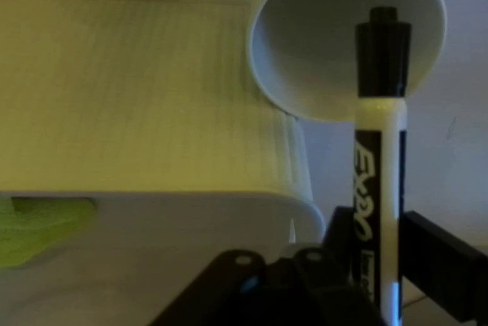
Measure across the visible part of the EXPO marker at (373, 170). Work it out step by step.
Real span ~ 1.6 cm
Edge pixels: (354, 170), (404, 172)
Span in the image = sqrt((404 - 354)**2 + (172 - 170)**2) = 50 px
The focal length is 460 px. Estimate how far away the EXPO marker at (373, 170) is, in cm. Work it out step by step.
Distance = focal length * real span / span in the image = 460 * 1.6 / 50 = 14.7 cm
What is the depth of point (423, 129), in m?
0.378
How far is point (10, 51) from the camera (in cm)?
23.0
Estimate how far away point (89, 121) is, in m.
0.193
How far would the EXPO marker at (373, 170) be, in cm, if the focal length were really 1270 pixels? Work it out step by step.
Distance = focal length * real span / span in the image = 1270 * 1.6 / 50 = 40.6 cm
